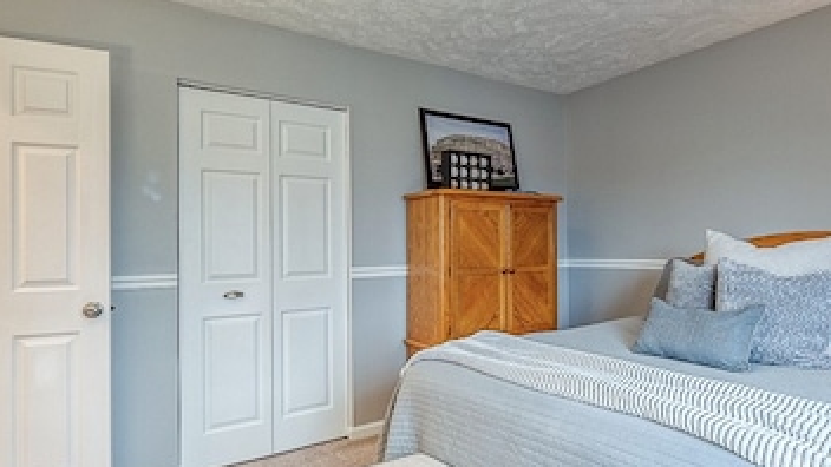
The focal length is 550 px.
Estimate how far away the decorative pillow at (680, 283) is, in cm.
246.5
